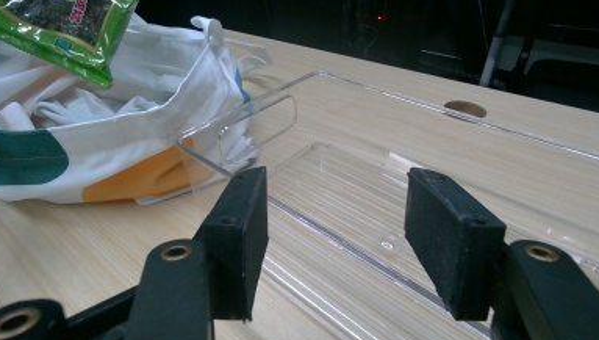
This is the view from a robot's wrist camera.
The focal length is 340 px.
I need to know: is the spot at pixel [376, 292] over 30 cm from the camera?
No.
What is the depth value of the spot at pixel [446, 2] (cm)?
184.8 cm.
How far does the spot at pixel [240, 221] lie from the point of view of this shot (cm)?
7.3 cm.
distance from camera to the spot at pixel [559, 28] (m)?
1.119 m.
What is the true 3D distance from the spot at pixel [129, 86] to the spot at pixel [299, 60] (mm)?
268 mm.
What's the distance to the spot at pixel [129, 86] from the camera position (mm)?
400 mm.
